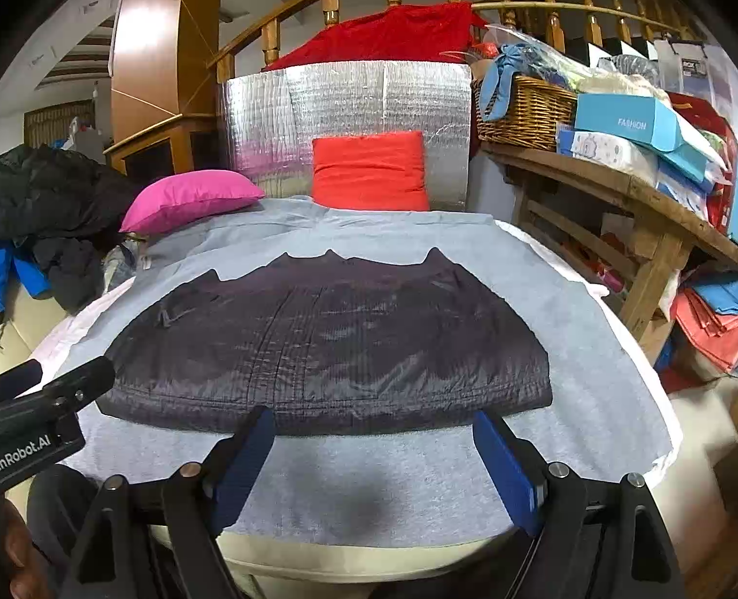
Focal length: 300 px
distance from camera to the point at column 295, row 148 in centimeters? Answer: 102.5 centimetres
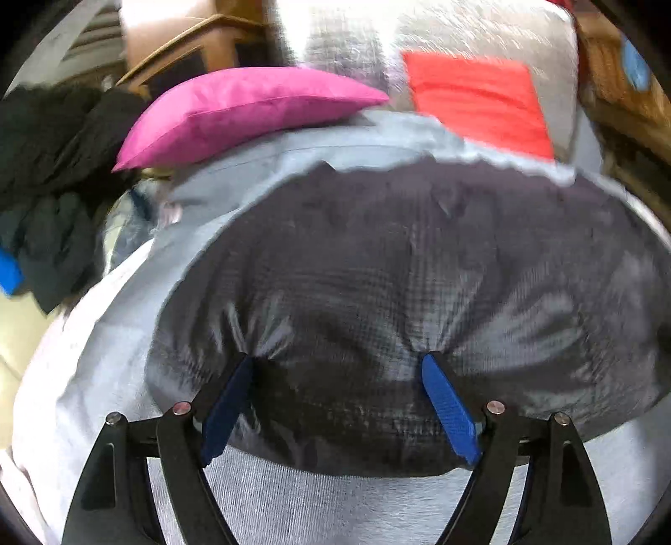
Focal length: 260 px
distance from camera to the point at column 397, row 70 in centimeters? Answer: 52.4 centimetres
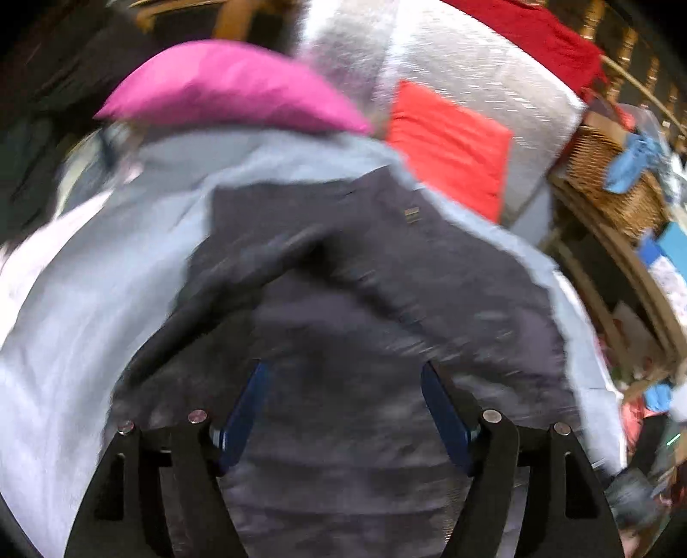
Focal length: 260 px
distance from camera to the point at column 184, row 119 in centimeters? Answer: 26.3 centimetres
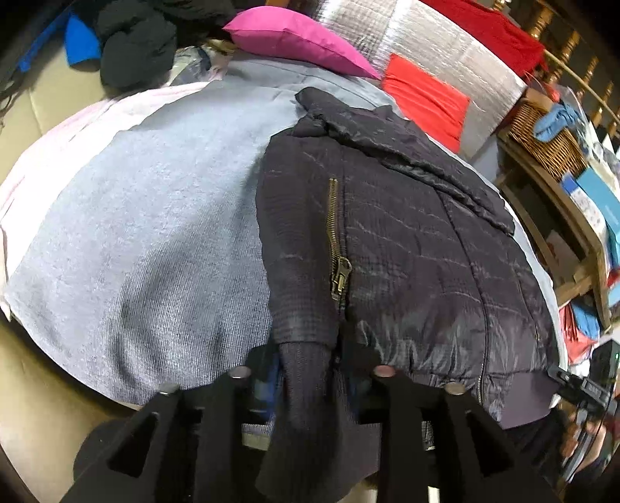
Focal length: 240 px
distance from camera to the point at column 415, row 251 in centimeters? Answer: 19.2 centimetres
